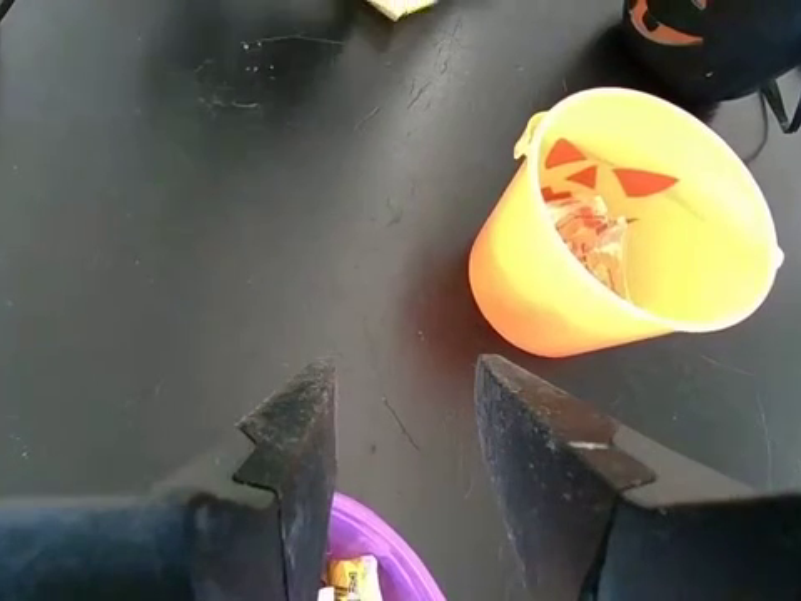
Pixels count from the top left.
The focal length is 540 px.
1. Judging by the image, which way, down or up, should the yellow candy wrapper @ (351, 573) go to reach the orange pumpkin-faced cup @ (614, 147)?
up
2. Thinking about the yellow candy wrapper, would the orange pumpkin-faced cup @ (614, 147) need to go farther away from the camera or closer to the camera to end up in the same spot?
closer
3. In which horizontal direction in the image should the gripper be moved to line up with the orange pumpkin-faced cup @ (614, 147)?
right
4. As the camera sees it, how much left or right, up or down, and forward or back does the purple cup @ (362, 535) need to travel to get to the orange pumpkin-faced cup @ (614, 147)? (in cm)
right 16.0 cm, up 18.2 cm, forward 13.5 cm
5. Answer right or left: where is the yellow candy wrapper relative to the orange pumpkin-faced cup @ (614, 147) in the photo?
left
